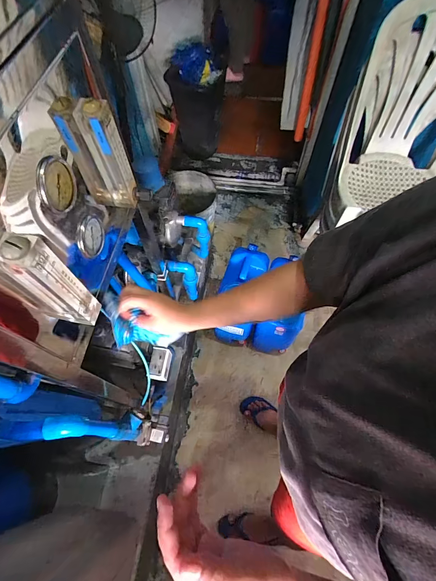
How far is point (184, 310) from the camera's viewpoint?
0.488 m

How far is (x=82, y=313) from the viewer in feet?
1.277

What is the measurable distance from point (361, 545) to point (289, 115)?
1461 mm

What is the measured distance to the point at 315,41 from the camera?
1.014 metres

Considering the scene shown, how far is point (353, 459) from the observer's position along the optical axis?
24.6 centimetres

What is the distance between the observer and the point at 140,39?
1.131 meters

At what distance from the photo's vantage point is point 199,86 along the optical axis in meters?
1.412

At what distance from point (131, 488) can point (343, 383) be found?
96.2cm

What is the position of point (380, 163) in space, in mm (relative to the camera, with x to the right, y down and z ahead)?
(604, -472, 1083)

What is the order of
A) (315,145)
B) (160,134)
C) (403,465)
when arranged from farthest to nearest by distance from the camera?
(160,134) > (315,145) > (403,465)

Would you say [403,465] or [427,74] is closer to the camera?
[403,465]

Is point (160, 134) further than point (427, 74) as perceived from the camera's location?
Yes

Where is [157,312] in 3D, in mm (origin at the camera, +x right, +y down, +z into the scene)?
(-98, 35, 479)

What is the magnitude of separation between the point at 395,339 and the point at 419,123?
111.2cm

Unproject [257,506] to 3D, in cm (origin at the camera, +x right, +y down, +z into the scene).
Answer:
(14.8, 81.3, 109.7)

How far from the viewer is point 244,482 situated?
1.145 meters

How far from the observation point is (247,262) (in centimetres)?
114.3

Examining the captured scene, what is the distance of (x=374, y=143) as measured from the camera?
1063 millimetres

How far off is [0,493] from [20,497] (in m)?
0.056

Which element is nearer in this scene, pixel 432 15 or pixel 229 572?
pixel 229 572

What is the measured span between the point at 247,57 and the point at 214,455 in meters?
2.577

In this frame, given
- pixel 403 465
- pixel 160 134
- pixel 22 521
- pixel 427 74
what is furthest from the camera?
pixel 160 134

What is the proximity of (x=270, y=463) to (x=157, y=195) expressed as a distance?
43.53 inches
